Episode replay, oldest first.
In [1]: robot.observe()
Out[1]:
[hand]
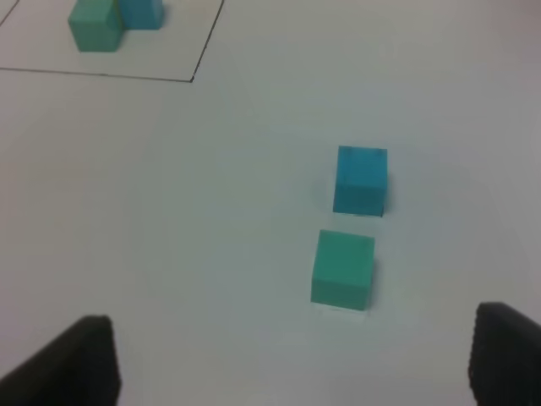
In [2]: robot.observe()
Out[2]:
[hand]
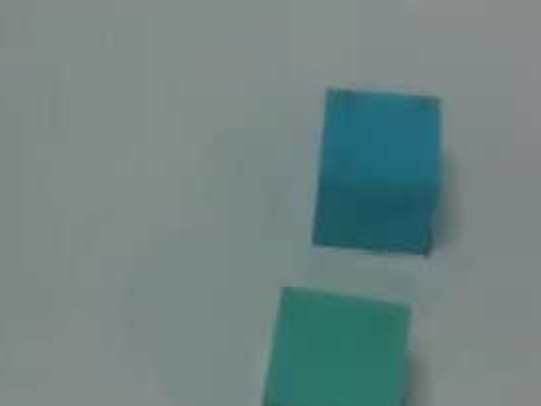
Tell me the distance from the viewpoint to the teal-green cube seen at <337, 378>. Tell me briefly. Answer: The teal-green cube seen at <337, 378> lies at roughly 0.359 meters from the camera.
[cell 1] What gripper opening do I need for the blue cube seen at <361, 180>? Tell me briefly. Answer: To grasp the blue cube seen at <361, 180>, the gripper must open about 0.040 meters.
